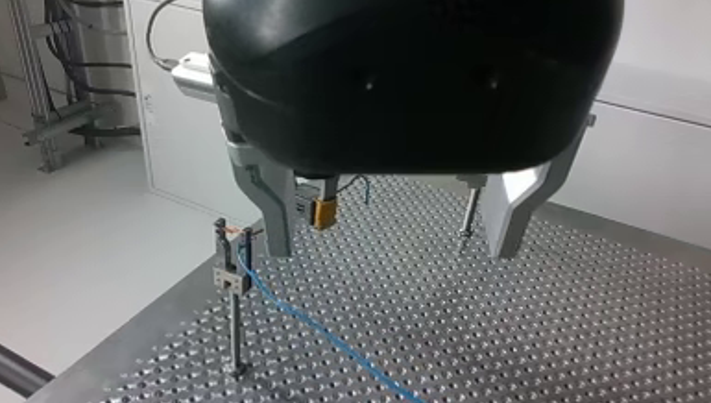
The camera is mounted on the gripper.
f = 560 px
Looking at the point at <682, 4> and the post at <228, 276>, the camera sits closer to the post at <228, 276>.
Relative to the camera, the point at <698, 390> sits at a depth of 57.2 cm.
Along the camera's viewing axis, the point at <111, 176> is 207.3 cm out.
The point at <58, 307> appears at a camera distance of 150.0 cm.
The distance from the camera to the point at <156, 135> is 186.1 cm.
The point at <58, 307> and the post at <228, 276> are 125.9 cm apart.
